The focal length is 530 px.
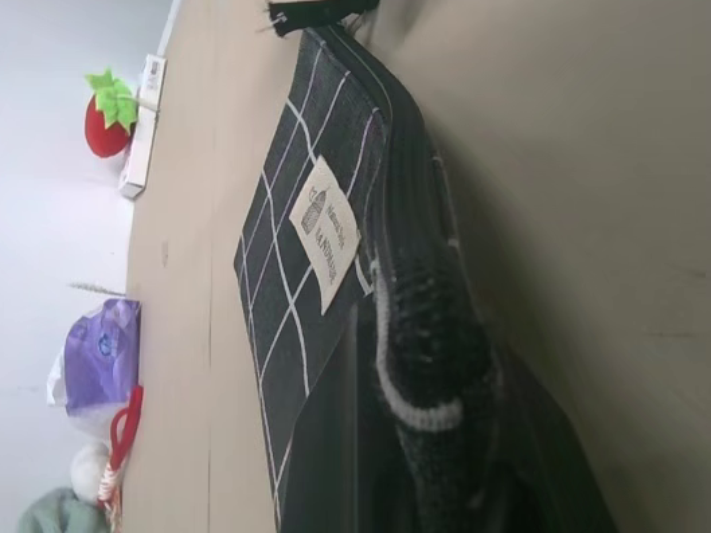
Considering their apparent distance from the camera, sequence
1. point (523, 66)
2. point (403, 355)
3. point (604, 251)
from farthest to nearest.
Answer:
point (523, 66)
point (604, 251)
point (403, 355)

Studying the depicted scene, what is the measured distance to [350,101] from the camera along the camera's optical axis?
0.151m

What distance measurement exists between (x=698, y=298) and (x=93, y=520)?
22.88 inches

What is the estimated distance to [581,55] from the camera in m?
0.114

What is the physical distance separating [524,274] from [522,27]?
0.063m

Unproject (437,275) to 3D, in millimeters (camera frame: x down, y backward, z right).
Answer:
(1, -64, 10)

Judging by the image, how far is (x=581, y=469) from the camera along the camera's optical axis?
6.5cm

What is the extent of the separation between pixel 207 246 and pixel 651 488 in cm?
32.0

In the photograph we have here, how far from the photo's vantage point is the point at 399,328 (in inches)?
2.39

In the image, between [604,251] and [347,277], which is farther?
[347,277]

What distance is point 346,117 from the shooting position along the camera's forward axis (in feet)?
0.502

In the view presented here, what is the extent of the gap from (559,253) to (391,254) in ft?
0.177

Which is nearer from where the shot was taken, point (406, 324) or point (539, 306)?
point (406, 324)

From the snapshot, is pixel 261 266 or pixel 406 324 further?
pixel 261 266

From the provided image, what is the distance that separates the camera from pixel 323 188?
157mm

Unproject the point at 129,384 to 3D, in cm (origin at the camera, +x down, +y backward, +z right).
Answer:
(11.5, -50.7, -21.9)

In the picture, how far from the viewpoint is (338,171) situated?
150 millimetres

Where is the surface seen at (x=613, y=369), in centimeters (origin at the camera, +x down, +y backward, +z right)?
(1.9, -9.3, 4.6)

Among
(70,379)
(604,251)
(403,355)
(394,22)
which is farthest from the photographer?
(70,379)

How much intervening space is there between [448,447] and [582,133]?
0.263ft

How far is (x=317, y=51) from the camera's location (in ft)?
0.617

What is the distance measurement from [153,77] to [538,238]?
28.47 inches

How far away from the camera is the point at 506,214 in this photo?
4.87 inches
